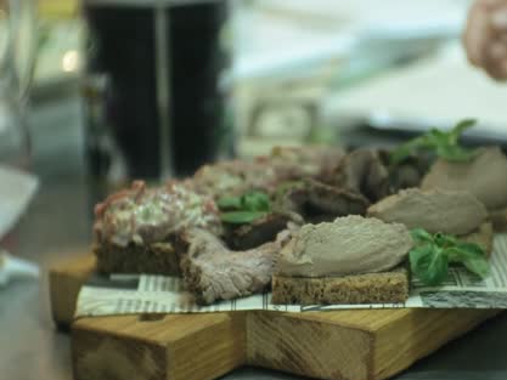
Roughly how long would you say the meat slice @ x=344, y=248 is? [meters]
About 0.08 meters, I think.
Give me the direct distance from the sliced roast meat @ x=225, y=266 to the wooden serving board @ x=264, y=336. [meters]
I'd say 0.05 meters.
